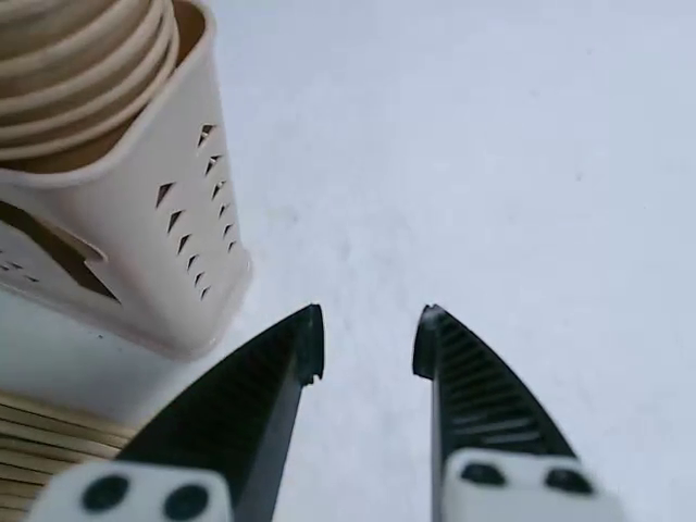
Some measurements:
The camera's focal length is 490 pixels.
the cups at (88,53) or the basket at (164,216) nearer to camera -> the cups
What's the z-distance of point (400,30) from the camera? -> 0.38 meters
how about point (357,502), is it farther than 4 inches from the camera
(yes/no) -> yes
